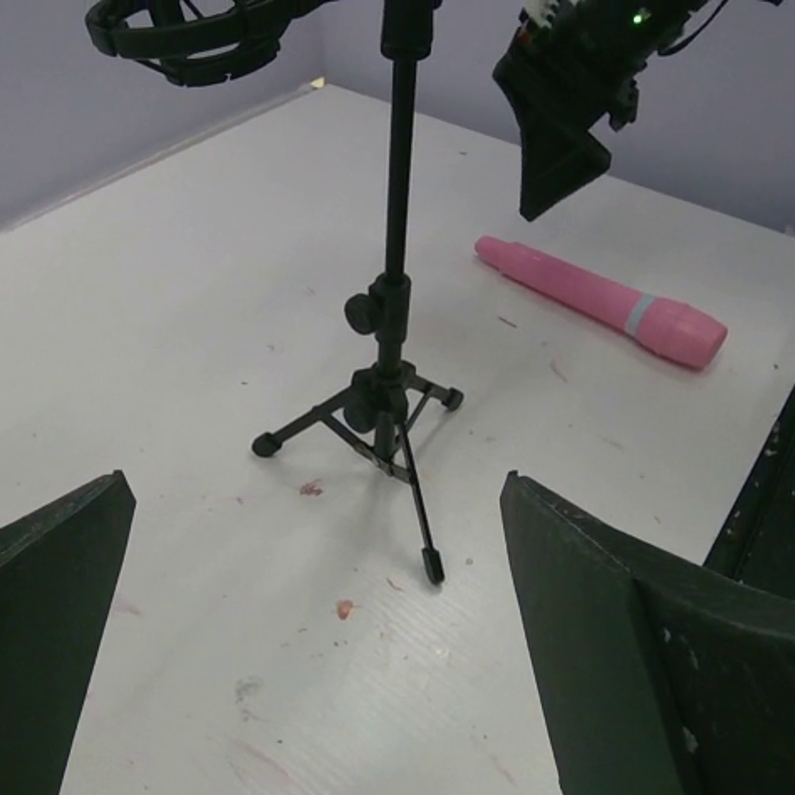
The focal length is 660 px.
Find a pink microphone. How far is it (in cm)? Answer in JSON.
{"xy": [668, 327], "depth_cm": 52.7}
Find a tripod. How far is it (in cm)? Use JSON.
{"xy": [374, 403], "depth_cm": 40.7}
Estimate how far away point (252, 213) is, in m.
0.711
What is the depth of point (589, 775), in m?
0.099
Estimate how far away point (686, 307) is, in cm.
52.9
